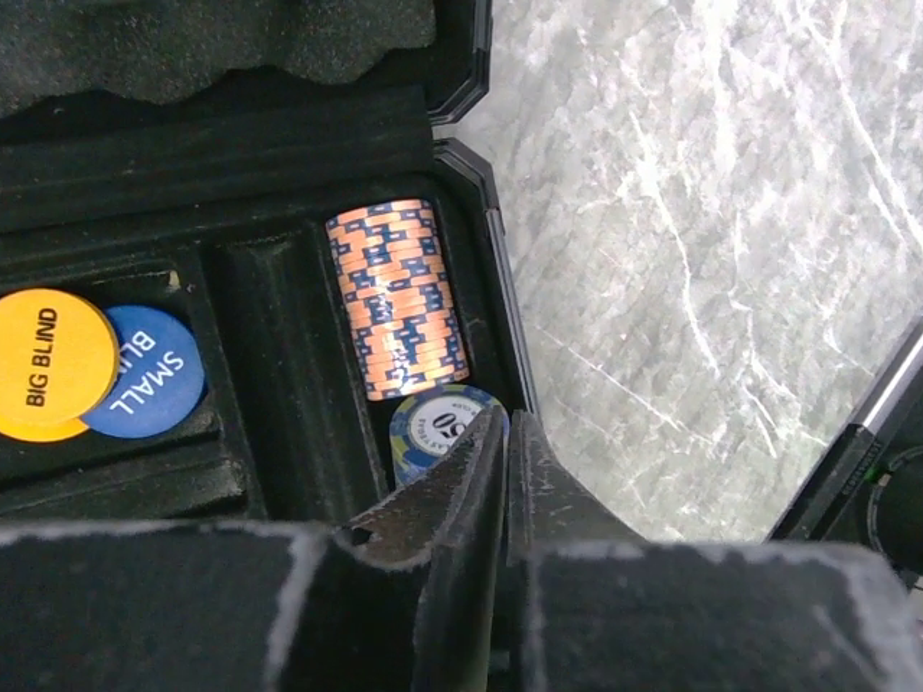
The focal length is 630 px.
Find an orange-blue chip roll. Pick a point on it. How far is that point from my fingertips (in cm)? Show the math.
Where the fingertips would meet: at (507, 423), depth ≈ 14.9 cm
Orange-blue chip roll: at (397, 296), depth ≈ 22.0 cm
Forward = object depth - fingertip depth = 22.0 - 14.9 = 7.1 cm
Right of the fingertips ≈ -4.2 cm
Down from the fingertips ≈ -3.6 cm
Distance = sqrt(forward^2 + right^2 + down^2) = sqrt(7.1^2 + (-4.2)^2 + (-3.6)^2) = 9.0 cm
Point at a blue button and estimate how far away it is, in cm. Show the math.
Position in the image: (155, 372)
Edges: (135, 439), (163, 311)
Size in the image = sqrt((163 - 135)^2 + (439 - 311)^2) = 131 px
Real size ≈ 4.8 cm
Depth = focal length * real size / size in the image = 630 * 4.8 / 131 = 23.1 cm
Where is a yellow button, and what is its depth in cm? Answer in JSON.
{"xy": [36, 364], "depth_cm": 21.4}
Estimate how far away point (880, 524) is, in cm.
31.6
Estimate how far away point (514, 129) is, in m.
0.275
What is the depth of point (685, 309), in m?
0.303
